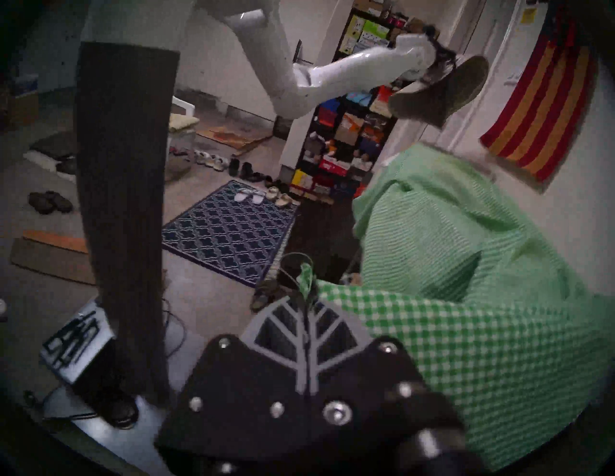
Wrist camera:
Operator: I want to know how far the surface at [298, 140] is from the camera. Answer in metres.
Robot: approx. 2.27 m
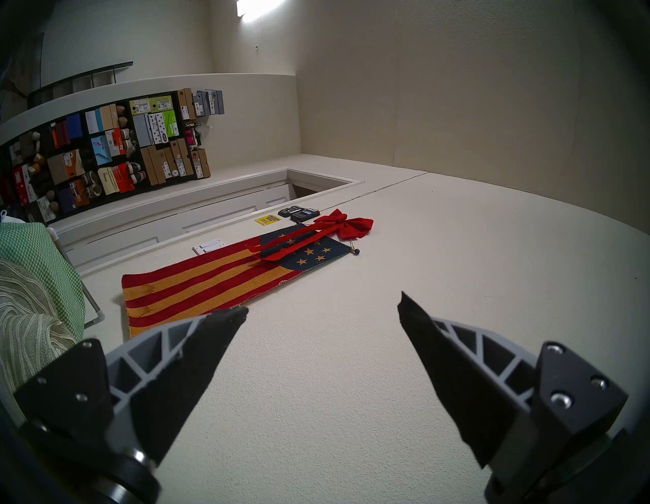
Operator: I want to know how far the surface at [501, 287] is from the camera. Answer in metres.
Robot: approx. 0.67 m
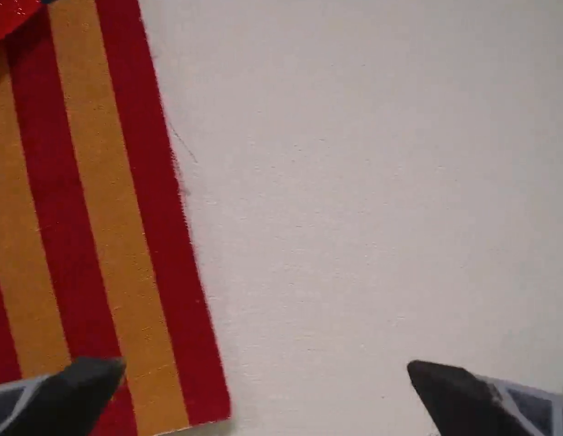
Operator: I want to know how far the surface at [387, 24] is from the camera. Answer in metres.
Robot: approx. 0.56 m
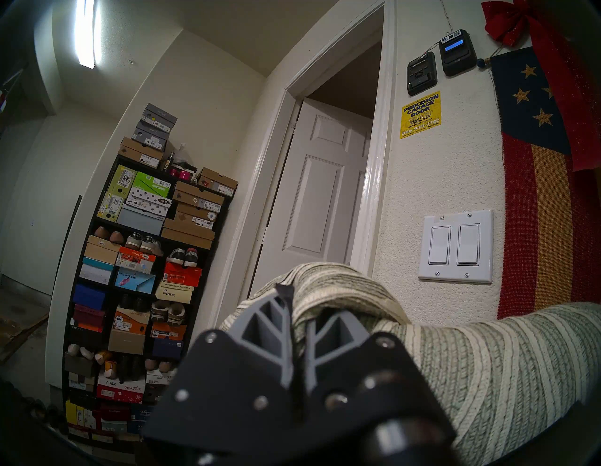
Operator: I want to know how far the surface at [164, 228] is from the camera. Answer in metres.
Robot: approx. 1.26 m
